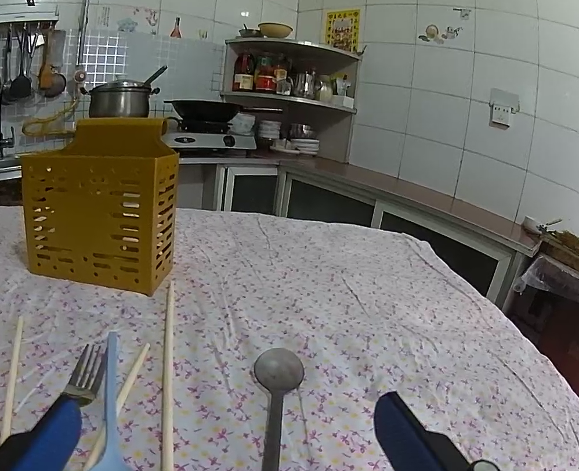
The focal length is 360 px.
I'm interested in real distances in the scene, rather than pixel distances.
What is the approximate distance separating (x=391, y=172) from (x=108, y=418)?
1859 millimetres

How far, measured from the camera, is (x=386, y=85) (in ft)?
5.847

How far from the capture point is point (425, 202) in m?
1.164

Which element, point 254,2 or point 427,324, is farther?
point 254,2

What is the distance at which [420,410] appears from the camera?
0.229 meters

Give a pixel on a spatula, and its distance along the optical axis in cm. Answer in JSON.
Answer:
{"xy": [112, 450], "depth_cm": 14.7}

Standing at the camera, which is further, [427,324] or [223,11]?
[223,11]

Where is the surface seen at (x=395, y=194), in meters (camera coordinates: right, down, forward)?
(0.374, -0.148, 1.213)

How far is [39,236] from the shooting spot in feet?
1.006

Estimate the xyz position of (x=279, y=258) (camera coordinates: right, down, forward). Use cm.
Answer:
(-1.2, 2.9, 45.9)

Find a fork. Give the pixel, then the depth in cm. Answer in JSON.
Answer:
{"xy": [86, 374], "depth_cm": 20.0}

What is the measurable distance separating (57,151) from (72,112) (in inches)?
52.98

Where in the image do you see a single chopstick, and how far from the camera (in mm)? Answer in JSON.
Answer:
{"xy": [168, 374], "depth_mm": 218}

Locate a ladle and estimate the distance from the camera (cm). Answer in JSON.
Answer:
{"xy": [271, 432], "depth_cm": 18.9}

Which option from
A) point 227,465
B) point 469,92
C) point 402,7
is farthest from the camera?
point 402,7

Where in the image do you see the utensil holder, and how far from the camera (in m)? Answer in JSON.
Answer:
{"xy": [100, 223], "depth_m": 0.301}

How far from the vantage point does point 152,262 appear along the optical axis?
31.7 centimetres

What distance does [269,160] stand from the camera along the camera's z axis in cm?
155.3

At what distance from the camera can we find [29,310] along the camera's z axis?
0.249 metres

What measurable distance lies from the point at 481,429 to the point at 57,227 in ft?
1.372

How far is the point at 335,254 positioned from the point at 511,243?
739 millimetres

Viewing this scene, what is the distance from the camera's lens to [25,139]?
1.211m
